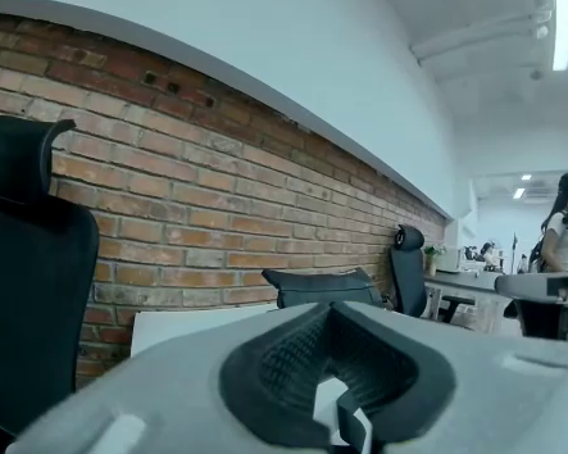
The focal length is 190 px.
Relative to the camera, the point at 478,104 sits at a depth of 1.588m.
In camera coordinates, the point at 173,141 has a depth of 0.501m.
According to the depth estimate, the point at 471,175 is 1.857m from the camera.
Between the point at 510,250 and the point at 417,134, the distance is 5.082m.
